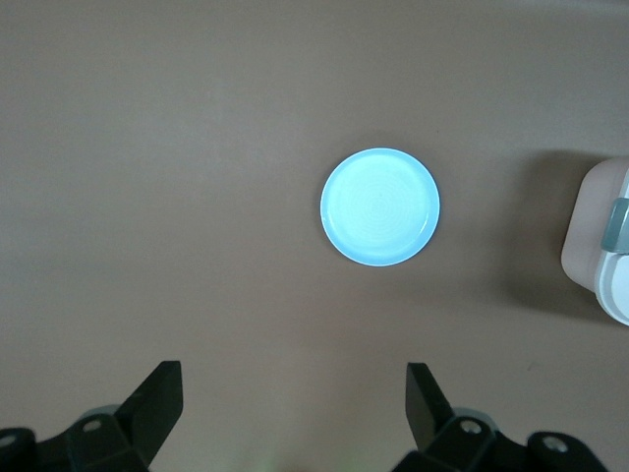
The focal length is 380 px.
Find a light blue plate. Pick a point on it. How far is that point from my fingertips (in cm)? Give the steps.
Where the fingertips would meet: pixel (293, 384), depth ~ 16.4 cm
Light blue plate: pixel (380, 196), depth ~ 60.9 cm
Ahead = object depth - fingertip depth = 60.9 - 16.4 = 44.5 cm
Right of the fingertips ~ 11.1 cm
Down from the fingertips ~ -13.3 cm
Total distance = sqrt(ahead**2 + right**2 + down**2) = sqrt(44.5**2 + 11.1**2 + (-13.3)**2) = 47.8 cm
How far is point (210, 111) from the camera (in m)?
0.62
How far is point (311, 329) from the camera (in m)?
0.66
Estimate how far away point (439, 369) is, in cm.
65.2
